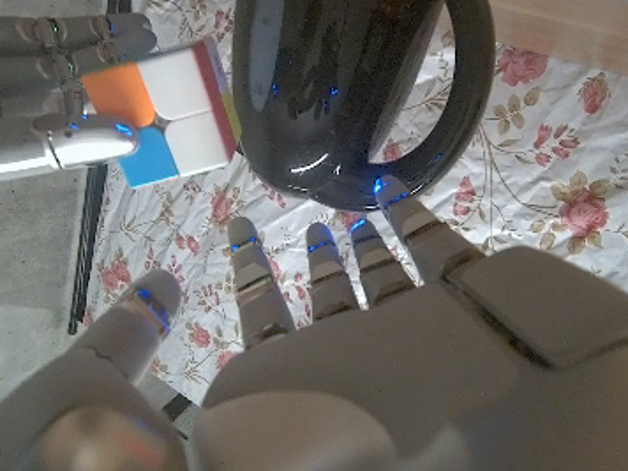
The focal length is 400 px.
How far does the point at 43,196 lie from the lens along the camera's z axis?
35.39 inches

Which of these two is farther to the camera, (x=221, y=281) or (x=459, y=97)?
(x=221, y=281)

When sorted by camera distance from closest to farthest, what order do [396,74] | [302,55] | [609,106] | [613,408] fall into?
[613,408] → [302,55] → [396,74] → [609,106]

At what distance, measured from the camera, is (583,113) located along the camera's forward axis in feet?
1.69

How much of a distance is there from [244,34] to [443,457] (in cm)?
27.7

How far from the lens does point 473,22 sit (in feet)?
0.82

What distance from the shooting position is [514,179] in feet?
1.83

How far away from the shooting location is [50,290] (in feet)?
3.29

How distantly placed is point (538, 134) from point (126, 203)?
2.734 ft

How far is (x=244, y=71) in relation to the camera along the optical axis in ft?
0.91

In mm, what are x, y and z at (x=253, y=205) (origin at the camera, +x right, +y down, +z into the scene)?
(-115, -54, 751)

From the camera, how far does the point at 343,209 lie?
1.041ft

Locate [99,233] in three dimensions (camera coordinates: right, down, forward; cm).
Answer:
(-52.0, -0.6, 96.9)

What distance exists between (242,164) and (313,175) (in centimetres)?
45.8

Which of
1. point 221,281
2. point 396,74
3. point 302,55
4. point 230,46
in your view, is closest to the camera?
point 302,55

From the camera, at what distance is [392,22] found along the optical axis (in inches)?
10.18

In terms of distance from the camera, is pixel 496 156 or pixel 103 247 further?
pixel 103 247

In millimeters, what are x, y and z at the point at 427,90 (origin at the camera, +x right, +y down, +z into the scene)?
(176, -205, 597)

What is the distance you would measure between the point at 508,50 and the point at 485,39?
360 mm

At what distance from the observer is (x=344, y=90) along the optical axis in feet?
0.89

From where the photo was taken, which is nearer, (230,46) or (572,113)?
(572,113)

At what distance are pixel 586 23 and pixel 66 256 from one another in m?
1.12

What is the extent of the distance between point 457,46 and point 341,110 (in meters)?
0.09
